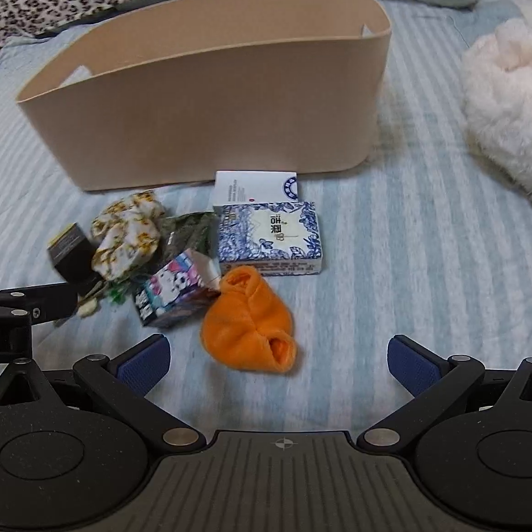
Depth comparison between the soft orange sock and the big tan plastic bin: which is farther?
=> the big tan plastic bin
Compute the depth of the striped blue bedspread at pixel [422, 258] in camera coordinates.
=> 8.6 in
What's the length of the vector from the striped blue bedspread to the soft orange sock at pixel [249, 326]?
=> 4.9 in
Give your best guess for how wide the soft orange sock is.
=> 2.0 in
